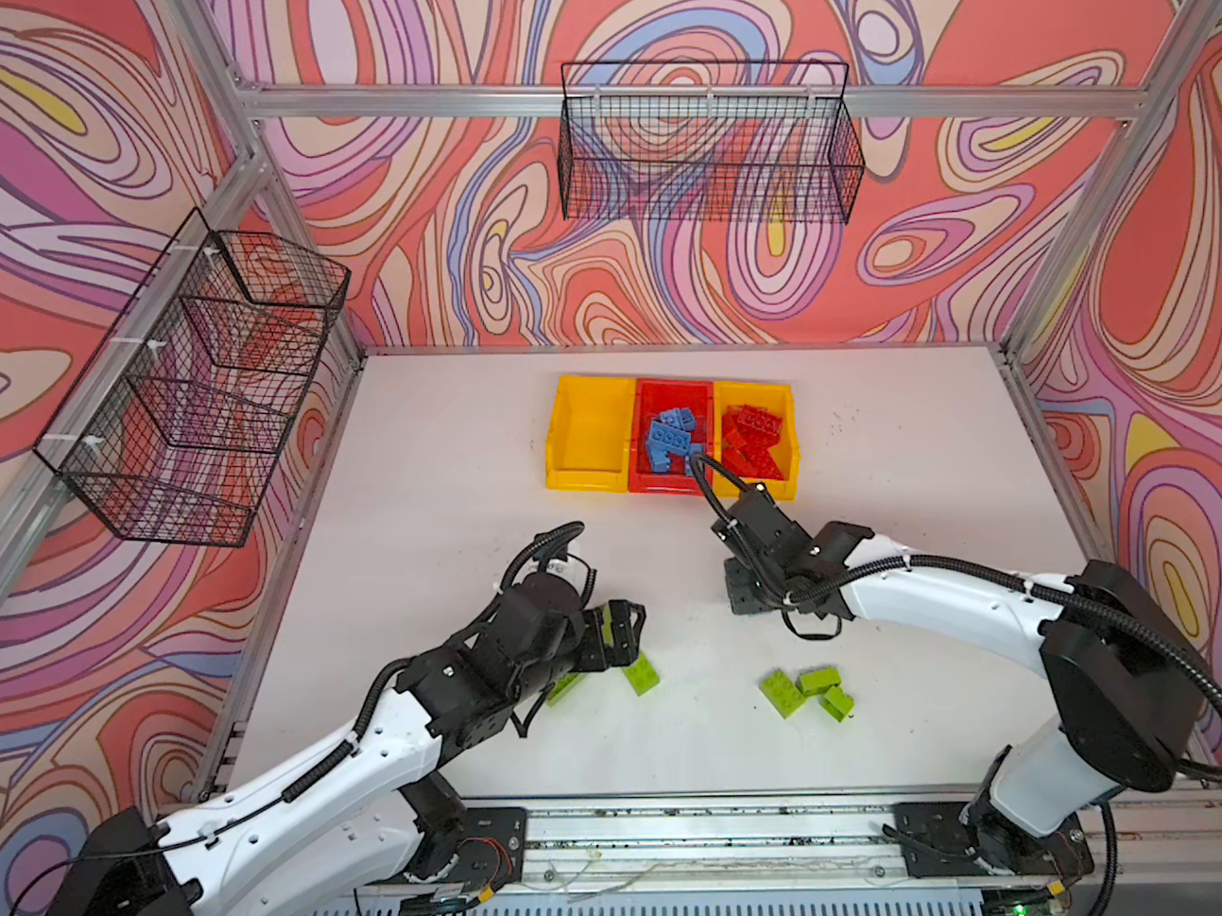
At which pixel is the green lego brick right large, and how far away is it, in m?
(779, 688), 0.844 m
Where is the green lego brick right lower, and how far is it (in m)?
(836, 701), 0.822 m
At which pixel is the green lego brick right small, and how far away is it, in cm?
(810, 681), 84.7 cm
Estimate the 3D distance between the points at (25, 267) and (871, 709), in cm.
98.5
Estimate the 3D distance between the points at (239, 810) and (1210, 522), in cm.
102.8
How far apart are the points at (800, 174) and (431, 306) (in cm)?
66.0
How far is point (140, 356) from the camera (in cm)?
70.6
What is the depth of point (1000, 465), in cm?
110.0
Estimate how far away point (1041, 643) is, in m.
0.460
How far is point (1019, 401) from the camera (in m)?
1.201
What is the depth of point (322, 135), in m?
0.975
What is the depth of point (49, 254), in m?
0.645
